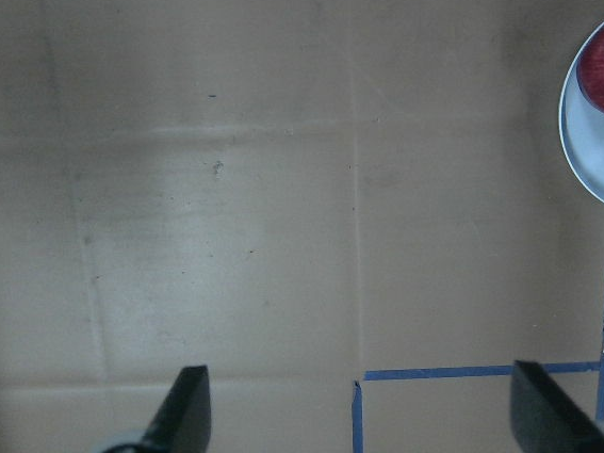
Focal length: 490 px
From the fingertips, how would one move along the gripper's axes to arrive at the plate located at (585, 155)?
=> Relative to the jaws and in their own frame, the plate located at (585, 155) is 21.2 centimeters to the right, 7.0 centimeters up and 26.6 centimeters forward.
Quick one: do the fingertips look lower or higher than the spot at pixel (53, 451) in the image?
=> The fingertips are higher in the image.
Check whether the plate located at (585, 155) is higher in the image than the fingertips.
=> Yes.
